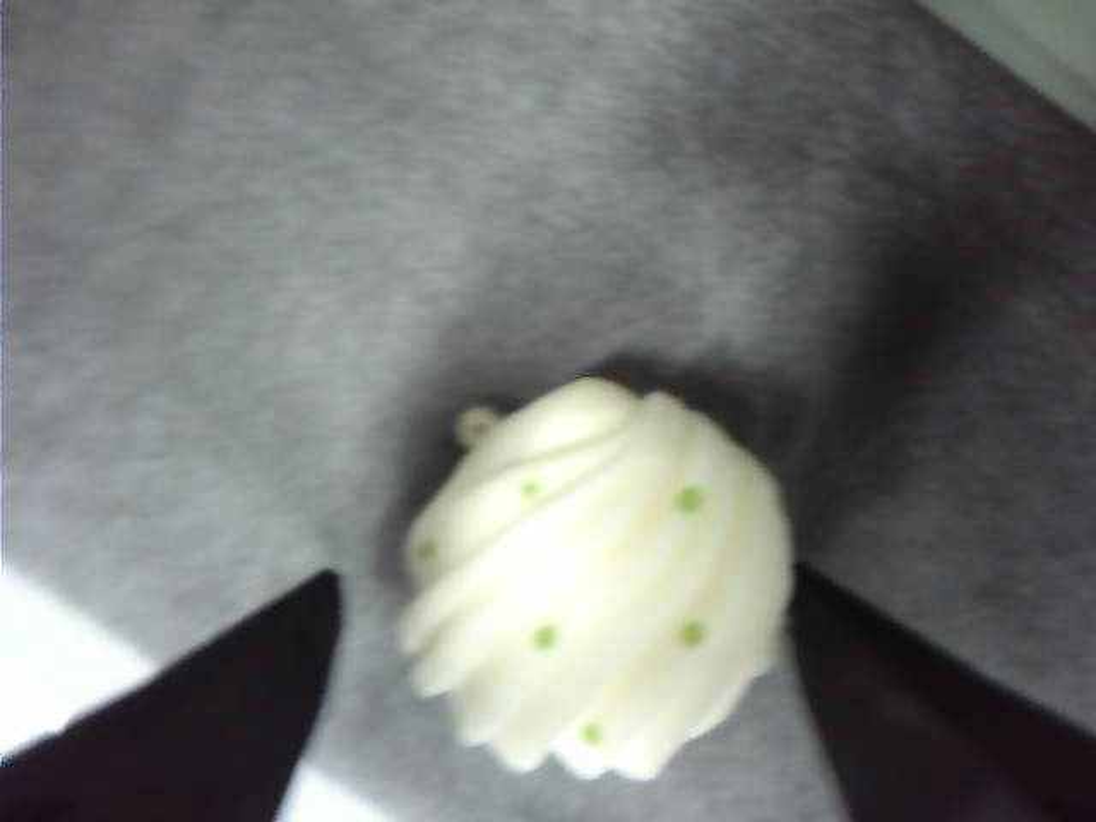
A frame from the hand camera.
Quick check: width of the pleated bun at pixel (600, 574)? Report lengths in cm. Approximately 5.5 centimeters.
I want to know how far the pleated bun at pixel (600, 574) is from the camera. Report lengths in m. Approximately 0.098 meters.
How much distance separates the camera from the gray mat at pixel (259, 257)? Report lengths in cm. Approximately 12.2 centimeters.
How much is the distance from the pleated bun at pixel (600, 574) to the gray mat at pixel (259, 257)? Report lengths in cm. Approximately 7.3 centimeters.
